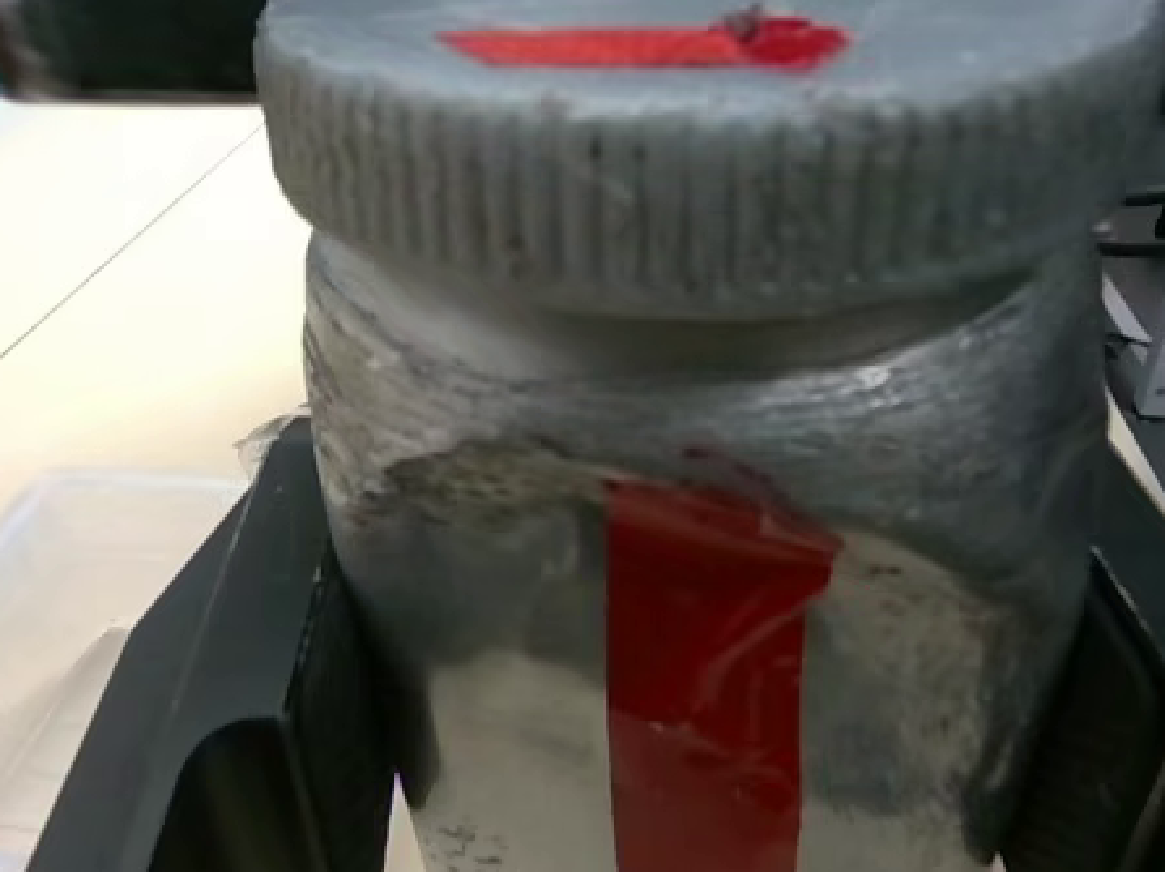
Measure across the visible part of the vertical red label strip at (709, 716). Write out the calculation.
True span ≈ 1.1 cm
Endpoints: (609, 716), (797, 716)
Span in pixels = 797 − 609 = 188 px
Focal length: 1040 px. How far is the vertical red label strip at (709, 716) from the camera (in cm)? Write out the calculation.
Depth = focal length × true span / span in pixels = 1040 × 1.1 / 188 = 6.1 cm
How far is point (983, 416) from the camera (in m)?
0.06
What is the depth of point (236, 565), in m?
0.07
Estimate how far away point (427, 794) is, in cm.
7.4
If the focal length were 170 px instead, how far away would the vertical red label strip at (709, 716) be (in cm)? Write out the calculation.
Depth = focal length × true span / span in pixels = 170 × 1.1 / 188 = 1.0 cm
